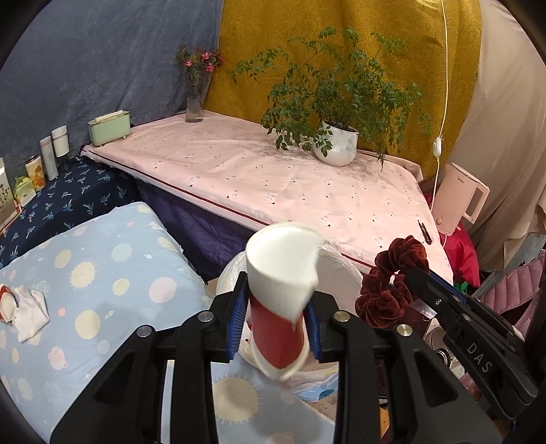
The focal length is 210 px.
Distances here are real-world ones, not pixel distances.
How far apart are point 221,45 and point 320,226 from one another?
3.367 ft

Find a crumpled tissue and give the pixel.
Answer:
(29, 313)

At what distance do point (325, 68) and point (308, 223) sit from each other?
707 millimetres

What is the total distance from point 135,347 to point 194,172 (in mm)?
487

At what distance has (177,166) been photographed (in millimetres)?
500

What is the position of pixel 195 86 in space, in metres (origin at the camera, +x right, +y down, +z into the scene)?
(-0.399, -0.687, 0.859)

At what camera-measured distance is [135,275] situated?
0.29 metres

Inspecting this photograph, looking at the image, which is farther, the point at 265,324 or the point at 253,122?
the point at 253,122

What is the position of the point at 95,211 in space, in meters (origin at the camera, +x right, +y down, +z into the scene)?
(-0.632, -0.036, 0.545)

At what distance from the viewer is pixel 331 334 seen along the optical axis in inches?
2.73

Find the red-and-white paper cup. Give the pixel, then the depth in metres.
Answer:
[283, 294], 0.082 metres

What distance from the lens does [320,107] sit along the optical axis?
0.62m

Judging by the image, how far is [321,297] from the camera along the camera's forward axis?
91 mm

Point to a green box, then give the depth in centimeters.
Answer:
[109, 127], 59.5 centimeters

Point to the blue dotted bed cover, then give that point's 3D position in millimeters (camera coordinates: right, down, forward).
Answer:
(102, 260), at (-317, 72, 289)

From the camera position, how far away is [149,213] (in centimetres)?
42.4

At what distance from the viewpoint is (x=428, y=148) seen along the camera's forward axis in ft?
2.15

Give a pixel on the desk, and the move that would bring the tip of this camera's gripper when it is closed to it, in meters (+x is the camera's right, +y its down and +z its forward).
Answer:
(273, 177), offset (0.001, -0.152, 0.419)

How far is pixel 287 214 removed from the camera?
0.42 metres

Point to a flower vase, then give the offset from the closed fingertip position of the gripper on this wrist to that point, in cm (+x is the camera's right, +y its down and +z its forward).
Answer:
(196,97), offset (-39.8, -68.0, 77.0)

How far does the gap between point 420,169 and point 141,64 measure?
138.6 centimetres

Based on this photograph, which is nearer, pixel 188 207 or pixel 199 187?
pixel 199 187

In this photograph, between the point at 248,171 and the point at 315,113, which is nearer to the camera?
the point at 248,171
